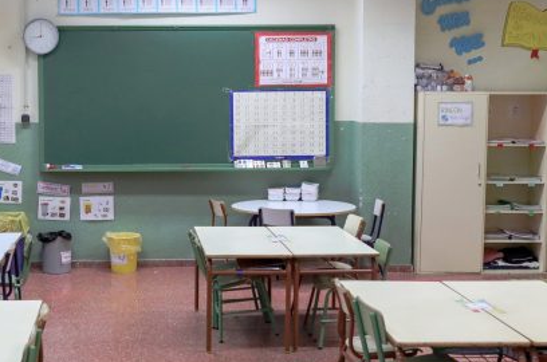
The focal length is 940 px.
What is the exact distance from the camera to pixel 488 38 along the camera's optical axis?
9424 millimetres

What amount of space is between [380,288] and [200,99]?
4.44m

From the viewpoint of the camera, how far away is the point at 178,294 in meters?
7.88

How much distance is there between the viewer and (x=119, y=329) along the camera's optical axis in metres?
6.67

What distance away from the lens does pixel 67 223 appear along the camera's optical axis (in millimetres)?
9091

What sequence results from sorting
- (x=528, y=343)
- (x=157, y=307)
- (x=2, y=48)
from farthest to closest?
(x=2, y=48)
(x=157, y=307)
(x=528, y=343)

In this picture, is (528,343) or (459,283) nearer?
(528,343)

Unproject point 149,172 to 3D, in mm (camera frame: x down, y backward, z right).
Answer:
(-85, -9104, -1215)

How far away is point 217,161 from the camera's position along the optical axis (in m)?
9.10

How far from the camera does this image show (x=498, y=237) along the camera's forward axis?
9.14 metres

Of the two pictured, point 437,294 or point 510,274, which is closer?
point 437,294

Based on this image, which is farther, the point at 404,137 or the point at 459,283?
the point at 404,137

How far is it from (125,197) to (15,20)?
1.99 meters

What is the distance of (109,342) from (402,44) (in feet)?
14.0

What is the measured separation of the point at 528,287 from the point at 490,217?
4.38m

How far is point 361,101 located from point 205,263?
3341 millimetres

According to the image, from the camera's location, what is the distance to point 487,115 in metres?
9.04

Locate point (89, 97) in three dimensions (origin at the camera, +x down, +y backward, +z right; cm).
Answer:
(-80, -889, -177)

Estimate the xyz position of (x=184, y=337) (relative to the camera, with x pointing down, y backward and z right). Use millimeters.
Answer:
(1094, -6494, -625)

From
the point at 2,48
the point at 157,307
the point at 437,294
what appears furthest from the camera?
the point at 2,48

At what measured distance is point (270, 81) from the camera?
30.0ft

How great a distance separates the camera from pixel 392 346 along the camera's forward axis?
4.55m

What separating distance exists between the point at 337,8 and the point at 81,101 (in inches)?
104
